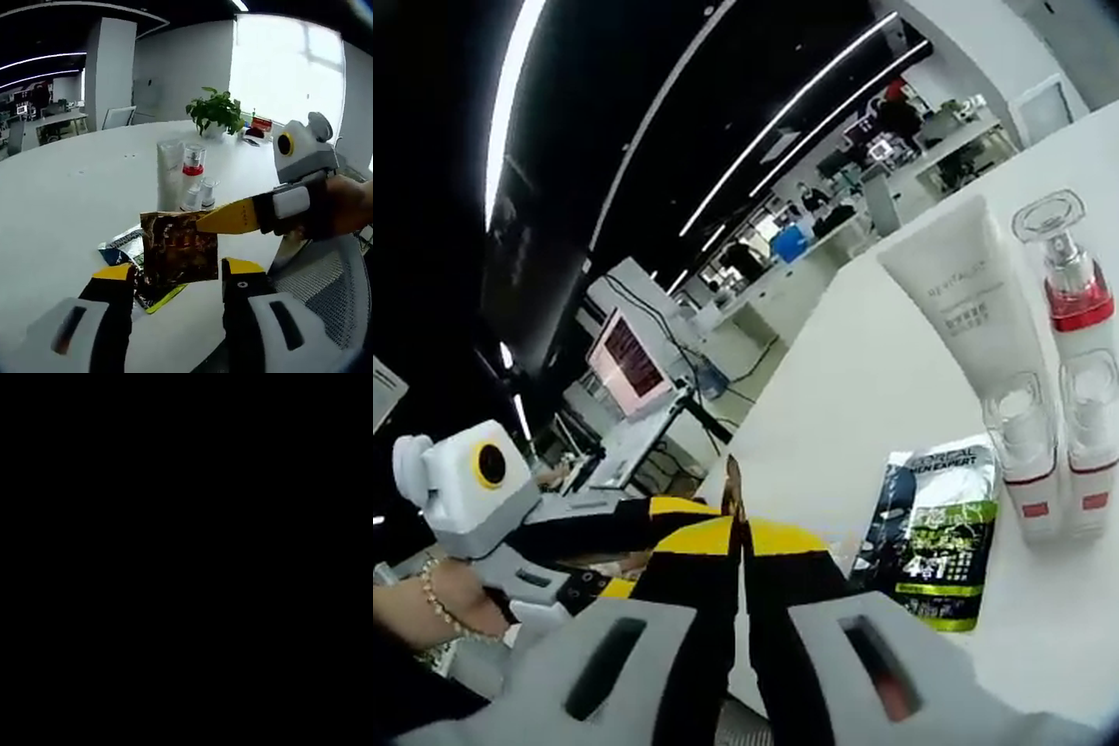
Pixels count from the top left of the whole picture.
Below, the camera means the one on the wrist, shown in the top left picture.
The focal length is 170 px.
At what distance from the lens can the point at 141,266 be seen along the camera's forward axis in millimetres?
247

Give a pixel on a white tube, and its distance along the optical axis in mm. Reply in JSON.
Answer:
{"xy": [170, 175], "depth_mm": 257}

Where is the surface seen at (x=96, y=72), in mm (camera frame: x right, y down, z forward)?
(-1437, -1901, 1899)

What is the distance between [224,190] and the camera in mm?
504

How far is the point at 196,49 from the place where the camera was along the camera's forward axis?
2.160 metres

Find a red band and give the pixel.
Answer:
(192,170)

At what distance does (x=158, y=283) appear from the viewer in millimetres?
118

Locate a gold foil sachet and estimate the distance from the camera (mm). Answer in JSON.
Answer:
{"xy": [180, 247], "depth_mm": 128}

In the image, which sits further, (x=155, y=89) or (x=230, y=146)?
(x=155, y=89)

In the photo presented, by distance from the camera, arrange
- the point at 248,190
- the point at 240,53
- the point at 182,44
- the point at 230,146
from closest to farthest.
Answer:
the point at 248,190
the point at 230,146
the point at 240,53
the point at 182,44

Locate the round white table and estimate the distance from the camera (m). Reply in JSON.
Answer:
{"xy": [60, 194], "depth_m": 0.371}

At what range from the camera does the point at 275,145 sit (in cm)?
18.1

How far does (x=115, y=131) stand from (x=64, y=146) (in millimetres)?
375

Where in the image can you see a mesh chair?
[316, 288]

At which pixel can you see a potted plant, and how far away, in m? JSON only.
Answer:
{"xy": [219, 109], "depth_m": 0.908}

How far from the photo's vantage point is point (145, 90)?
3117mm

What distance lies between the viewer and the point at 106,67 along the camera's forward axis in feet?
6.497

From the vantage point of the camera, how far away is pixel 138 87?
3.201 metres

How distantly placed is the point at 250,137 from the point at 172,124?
694mm

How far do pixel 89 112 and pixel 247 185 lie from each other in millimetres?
3025

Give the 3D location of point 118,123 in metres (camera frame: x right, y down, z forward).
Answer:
(-0.583, -0.555, 1.266)

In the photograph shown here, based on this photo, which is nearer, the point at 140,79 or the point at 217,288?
the point at 217,288

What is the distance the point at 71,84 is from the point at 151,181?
6201 mm
